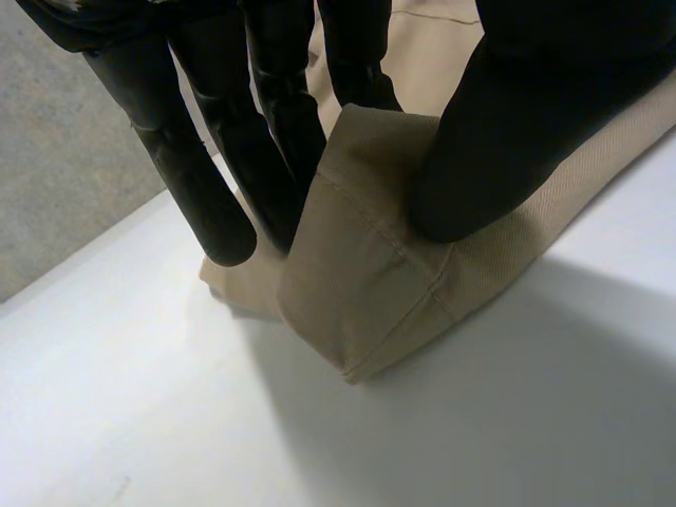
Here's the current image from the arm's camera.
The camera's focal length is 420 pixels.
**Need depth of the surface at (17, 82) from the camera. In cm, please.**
The surface at (17, 82) sits about 52.9 centimetres away.

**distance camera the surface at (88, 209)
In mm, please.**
Maybe 603 millimetres.

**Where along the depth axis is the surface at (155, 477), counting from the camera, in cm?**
20.1 centimetres from the camera.

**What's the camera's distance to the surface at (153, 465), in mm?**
Roughly 207 millimetres.

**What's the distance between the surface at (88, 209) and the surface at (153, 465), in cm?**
~51.1 centimetres

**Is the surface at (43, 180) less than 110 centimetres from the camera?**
yep

